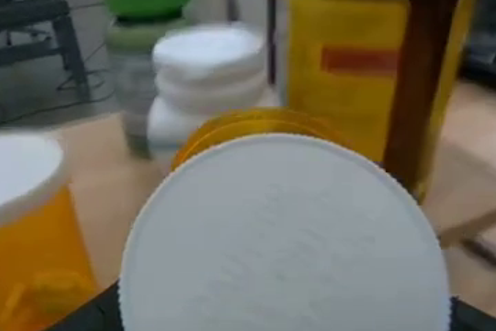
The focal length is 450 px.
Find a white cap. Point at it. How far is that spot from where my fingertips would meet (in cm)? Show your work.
Where the fingertips would meet: pixel (264, 271), depth ≈ 11.0 cm
White cap: pixel (283, 284), depth ≈ 5.9 cm
Ahead = object depth − fingertip depth = 5.9 − 11.0 = -5.1 cm
Right of the fingertips ≈ -0.2 cm
Down from the fingertips ≈ -0.7 cm
Straight-line distance = √(ahead² + right² + down²) = √((-5.1)² + (-0.2)² + (-0.7)²) = 5.2 cm
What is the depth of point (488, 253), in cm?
23.9
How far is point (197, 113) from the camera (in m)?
0.15
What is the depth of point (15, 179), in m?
0.12
